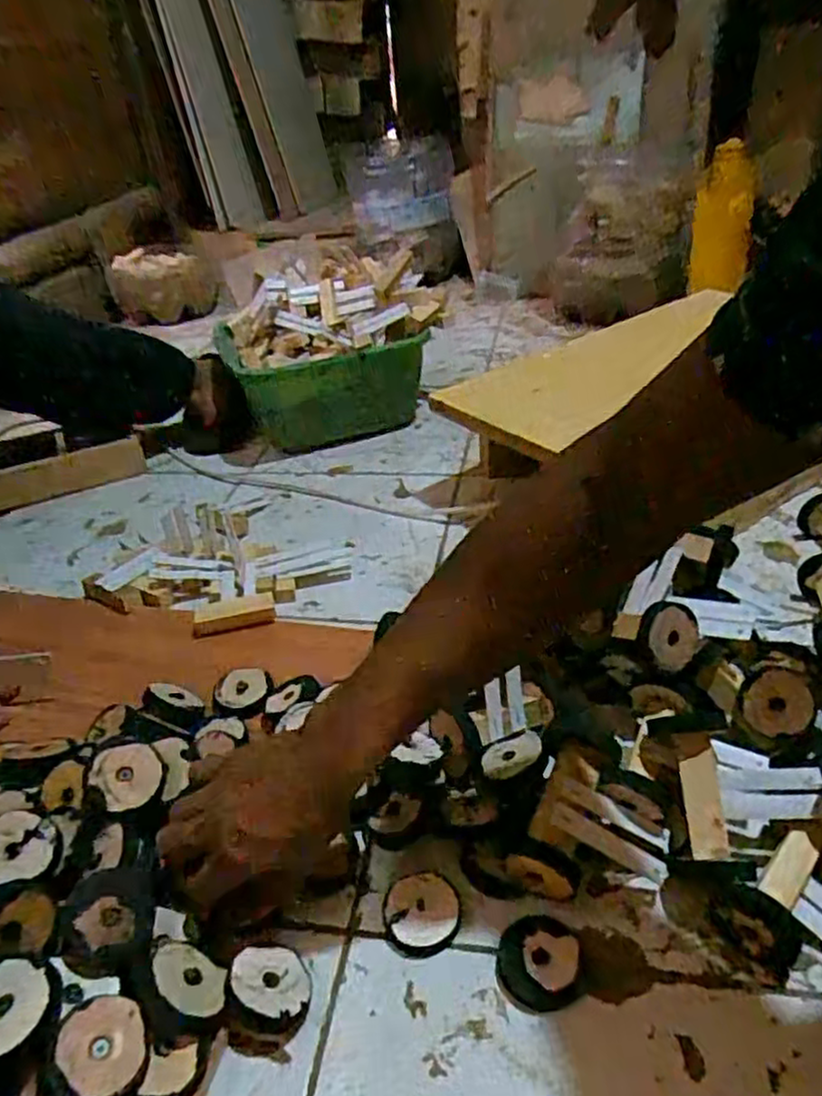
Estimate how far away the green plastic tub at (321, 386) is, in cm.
107.4
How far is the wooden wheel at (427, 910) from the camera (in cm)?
47.2
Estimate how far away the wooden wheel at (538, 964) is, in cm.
44.2
